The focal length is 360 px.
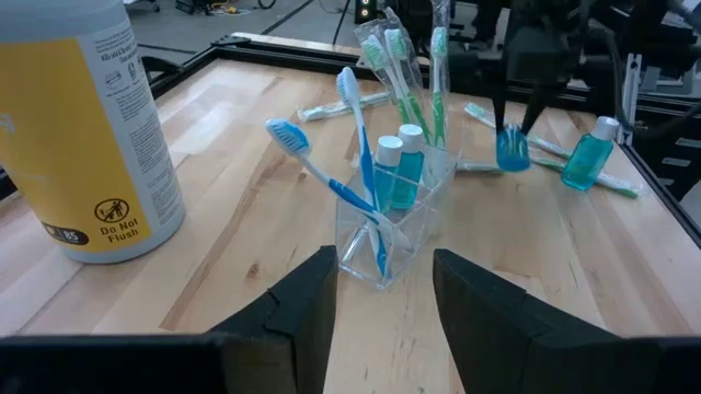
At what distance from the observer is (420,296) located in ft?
1.006

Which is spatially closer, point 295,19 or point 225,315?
point 225,315

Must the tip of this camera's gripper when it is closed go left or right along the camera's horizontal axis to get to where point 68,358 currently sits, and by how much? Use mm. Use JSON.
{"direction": "left", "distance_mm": 39}

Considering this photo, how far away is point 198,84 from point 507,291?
64.2cm

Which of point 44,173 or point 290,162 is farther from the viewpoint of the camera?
point 290,162

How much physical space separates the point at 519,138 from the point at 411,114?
0.159 metres

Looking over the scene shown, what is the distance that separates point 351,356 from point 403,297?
0.231 feet

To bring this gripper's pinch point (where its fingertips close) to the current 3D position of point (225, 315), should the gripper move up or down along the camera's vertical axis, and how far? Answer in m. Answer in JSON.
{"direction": "down", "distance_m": 0.072}

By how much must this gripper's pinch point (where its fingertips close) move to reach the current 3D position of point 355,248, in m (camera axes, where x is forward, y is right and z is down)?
(0.234, -0.008, 0.028)

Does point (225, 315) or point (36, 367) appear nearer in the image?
point (36, 367)

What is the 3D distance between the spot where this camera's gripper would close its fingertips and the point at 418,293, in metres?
0.214

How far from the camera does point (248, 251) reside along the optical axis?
1.087ft

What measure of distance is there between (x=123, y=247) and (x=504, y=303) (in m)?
0.321

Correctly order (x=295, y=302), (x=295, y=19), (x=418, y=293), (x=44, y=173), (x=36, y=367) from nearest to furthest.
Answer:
(x=36, y=367), (x=295, y=302), (x=44, y=173), (x=418, y=293), (x=295, y=19)

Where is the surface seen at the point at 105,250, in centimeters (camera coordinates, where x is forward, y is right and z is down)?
(29.3, -20.7, 4.1)

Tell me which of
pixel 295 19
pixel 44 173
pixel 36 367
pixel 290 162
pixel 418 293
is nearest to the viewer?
pixel 36 367

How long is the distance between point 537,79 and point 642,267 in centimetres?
21.6

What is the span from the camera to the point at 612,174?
1.574 ft

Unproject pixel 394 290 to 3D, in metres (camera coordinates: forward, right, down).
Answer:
(0.310, 0.036, 0.079)

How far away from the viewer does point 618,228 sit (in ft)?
1.300

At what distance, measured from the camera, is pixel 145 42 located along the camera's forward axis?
3.143 meters

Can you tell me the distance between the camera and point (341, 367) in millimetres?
255

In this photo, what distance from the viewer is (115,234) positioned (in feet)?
0.947

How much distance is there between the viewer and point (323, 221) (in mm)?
369

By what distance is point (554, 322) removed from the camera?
0.063 m

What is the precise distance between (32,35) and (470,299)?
10.35 inches

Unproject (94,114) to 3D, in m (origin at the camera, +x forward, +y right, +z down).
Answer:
(0.234, -0.173, -0.058)
